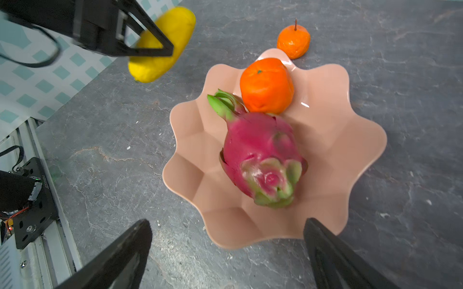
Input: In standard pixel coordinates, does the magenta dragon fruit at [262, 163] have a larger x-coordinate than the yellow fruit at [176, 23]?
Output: Yes.
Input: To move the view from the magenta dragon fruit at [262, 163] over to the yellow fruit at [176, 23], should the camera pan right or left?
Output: Left.
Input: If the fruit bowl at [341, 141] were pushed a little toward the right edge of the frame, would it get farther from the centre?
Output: Yes.
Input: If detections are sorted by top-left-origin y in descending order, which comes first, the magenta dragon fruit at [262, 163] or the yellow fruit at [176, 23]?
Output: The magenta dragon fruit.
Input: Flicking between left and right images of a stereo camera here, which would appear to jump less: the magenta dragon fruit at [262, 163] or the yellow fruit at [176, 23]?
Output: The yellow fruit.
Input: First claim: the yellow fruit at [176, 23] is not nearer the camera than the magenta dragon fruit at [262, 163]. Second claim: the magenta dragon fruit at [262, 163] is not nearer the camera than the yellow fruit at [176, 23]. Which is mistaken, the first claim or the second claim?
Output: The second claim.
